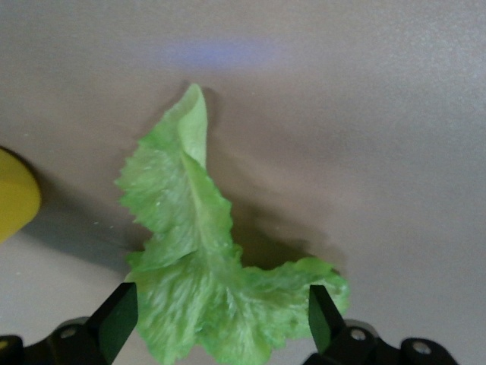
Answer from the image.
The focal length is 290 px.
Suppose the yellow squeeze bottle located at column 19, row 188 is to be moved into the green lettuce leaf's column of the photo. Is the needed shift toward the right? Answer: yes
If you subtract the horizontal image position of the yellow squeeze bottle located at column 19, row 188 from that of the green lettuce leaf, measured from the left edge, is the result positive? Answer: yes
